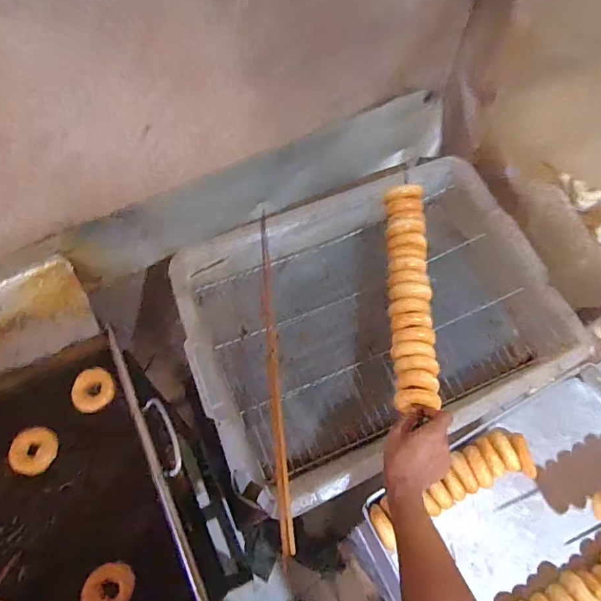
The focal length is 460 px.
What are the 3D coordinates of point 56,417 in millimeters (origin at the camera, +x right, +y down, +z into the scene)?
(-427, 203, 811)

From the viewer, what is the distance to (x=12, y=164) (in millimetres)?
635

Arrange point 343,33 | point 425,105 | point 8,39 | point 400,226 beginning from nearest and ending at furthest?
point 8,39 < point 343,33 < point 400,226 < point 425,105

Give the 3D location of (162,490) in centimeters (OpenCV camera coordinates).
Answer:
(-20.3, 27.8, 68.3)

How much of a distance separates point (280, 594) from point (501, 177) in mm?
1268

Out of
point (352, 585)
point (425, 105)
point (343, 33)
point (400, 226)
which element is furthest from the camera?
point (352, 585)

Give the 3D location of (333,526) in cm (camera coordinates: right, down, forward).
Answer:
(9.9, 66.6, 137.9)

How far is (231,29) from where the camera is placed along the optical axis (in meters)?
0.670

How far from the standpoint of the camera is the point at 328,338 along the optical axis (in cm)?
92.5

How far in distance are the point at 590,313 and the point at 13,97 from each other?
1.053m

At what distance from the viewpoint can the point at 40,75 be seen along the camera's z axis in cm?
56.4

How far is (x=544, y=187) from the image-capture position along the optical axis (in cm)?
94.7

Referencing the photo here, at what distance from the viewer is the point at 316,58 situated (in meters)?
0.782

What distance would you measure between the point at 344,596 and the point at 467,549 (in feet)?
2.284

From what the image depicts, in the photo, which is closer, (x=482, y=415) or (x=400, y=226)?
(x=482, y=415)

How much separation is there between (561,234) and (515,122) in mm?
246

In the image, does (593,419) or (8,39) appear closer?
(8,39)

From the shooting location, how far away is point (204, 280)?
92.2 centimetres

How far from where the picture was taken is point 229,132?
0.806 meters

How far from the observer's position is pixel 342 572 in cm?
133.2

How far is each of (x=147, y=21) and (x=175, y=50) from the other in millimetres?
59

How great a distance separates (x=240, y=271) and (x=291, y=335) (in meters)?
0.169

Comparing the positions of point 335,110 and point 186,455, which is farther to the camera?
point 186,455
